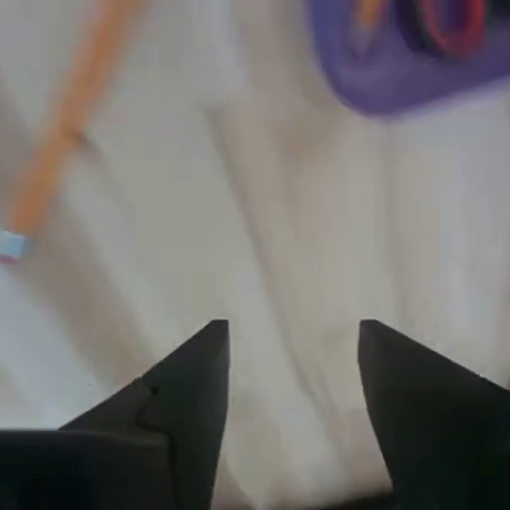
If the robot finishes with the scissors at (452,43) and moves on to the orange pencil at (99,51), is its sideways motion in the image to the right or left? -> left
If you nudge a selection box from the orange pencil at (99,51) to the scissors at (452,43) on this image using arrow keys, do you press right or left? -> right
